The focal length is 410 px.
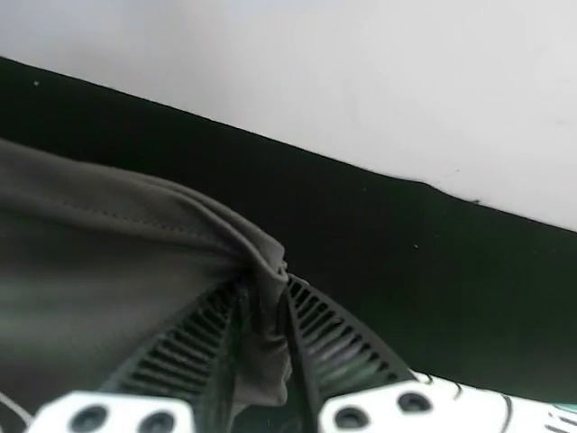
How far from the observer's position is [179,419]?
7.5cm

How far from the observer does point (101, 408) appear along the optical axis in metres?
0.075
